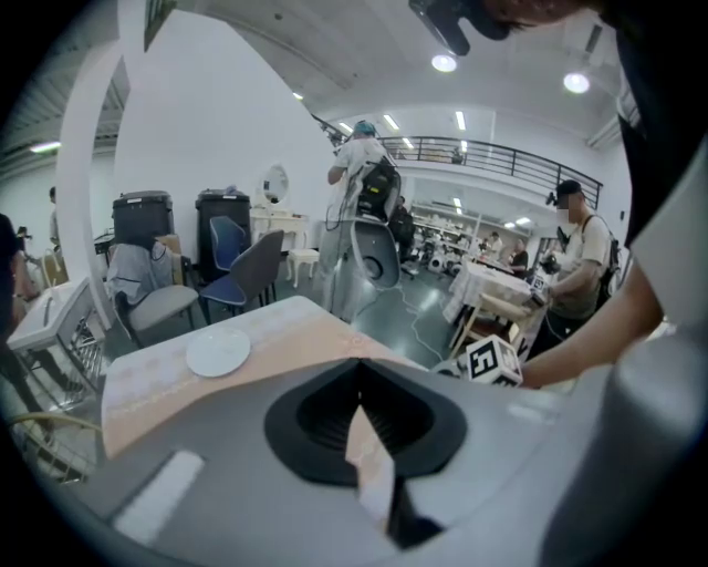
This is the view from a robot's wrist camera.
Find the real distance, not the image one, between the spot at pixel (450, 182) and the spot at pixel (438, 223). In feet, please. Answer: 4.0 ft
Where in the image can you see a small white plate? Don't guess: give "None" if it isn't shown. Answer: (218, 351)
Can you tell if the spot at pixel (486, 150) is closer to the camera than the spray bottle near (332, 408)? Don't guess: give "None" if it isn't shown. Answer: None
